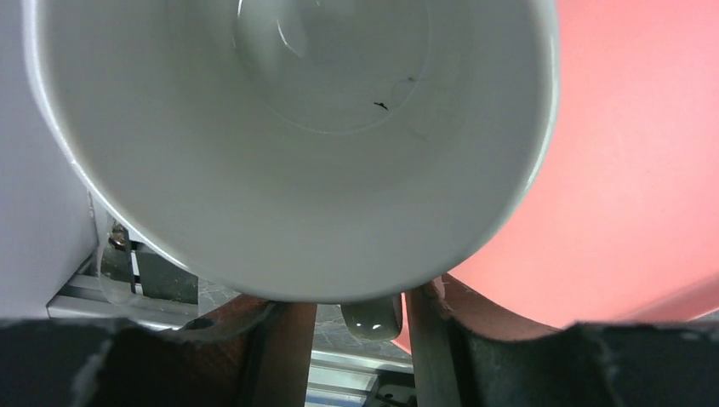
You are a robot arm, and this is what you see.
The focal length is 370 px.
The depth of the pink tray located at (x=645, y=170) is 167 mm.
The depth of the wall located at (x=24, y=212) is 191 mm.
The depth of the white cup located at (x=296, y=170) is 111 mm.
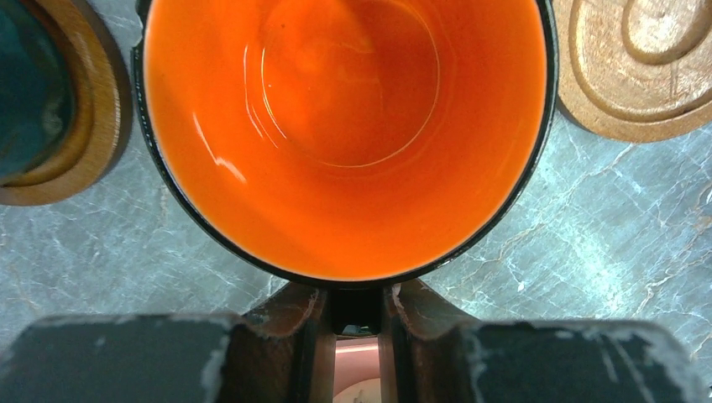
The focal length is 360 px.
The depth of the orange cup located at (x=344, y=126) is 154 mm.
The depth of the surface at (x=400, y=203) is 122 mm.
The depth of the surface at (x=630, y=18) is 154 mm.
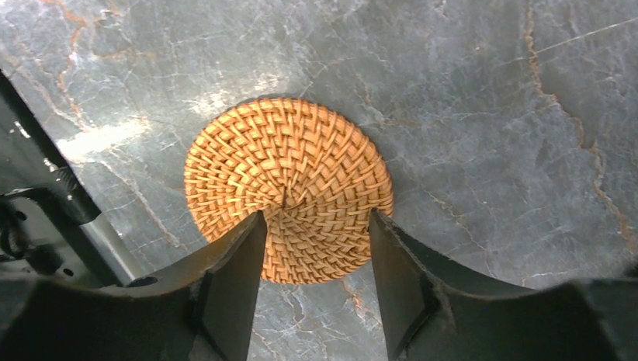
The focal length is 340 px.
The depth of the light woven coaster located at (x=287, y=186) is 148 mm.
The depth of the surface at (x=533, y=130) is 133 mm.
The depth of the surface at (x=107, y=265) is 200 mm.
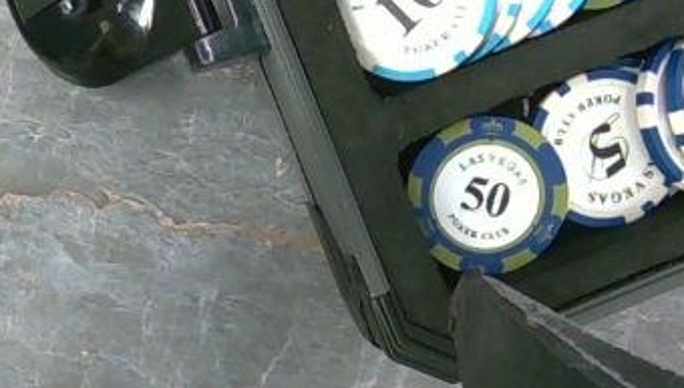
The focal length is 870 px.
The depth of the surface at (x=208, y=272) is 249 mm.
The depth of the surface at (x=286, y=368) is 254 mm.
The depth of the surface at (x=449, y=97) is 208 mm.
